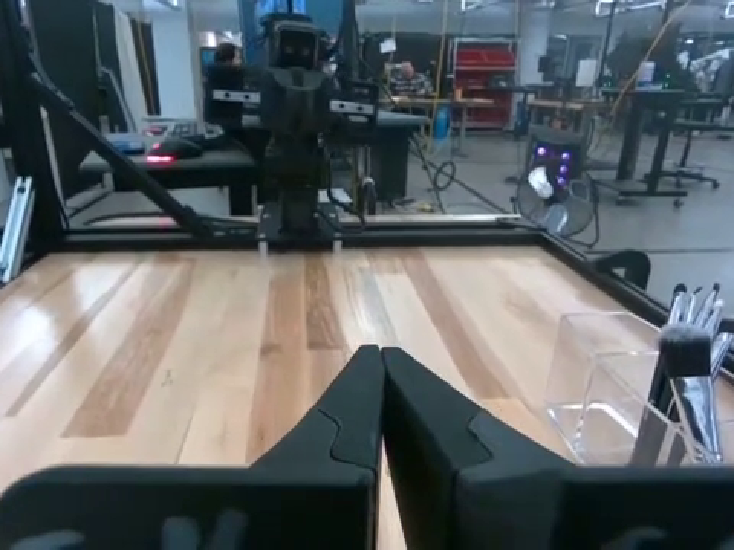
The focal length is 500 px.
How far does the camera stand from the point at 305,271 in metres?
0.641

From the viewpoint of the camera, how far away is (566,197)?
3.362 m

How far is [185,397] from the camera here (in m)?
0.382

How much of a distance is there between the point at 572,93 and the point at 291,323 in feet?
15.176

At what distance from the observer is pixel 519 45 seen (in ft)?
14.268

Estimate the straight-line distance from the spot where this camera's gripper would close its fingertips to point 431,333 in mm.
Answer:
397

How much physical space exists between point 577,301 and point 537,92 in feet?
14.374

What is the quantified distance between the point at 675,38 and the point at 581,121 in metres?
0.850

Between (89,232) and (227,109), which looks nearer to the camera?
(227,109)

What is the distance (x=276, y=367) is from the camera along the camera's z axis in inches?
16.94

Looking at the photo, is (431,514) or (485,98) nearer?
(431,514)

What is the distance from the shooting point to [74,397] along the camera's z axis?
374 mm

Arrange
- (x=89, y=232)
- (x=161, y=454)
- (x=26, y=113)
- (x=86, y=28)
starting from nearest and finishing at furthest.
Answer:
1. (x=161, y=454)
2. (x=26, y=113)
3. (x=89, y=232)
4. (x=86, y=28)

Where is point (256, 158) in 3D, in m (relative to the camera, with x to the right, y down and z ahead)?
(-0.158, -0.165, 0.695)

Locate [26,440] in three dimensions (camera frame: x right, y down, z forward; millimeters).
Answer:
(-237, 116, 326)

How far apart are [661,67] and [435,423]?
4996 mm

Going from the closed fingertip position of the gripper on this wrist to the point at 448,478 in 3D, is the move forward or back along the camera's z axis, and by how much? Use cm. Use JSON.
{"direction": "back", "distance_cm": 4.8}

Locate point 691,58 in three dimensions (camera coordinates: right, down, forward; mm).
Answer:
(2748, -1837, 4398)

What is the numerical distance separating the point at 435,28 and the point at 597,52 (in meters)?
1.380

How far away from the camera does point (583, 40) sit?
4.300 m

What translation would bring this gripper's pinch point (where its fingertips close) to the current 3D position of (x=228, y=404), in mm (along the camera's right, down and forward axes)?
(-110, 81, 269)

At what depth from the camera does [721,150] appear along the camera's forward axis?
4.601 m

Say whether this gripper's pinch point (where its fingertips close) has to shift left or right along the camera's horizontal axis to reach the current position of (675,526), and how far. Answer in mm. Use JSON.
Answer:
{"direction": "right", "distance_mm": 20}

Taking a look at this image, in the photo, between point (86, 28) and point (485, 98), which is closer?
point (86, 28)

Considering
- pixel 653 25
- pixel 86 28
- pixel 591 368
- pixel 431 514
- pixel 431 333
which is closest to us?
pixel 431 514

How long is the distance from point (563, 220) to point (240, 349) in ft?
10.703

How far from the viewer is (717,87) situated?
4459 mm
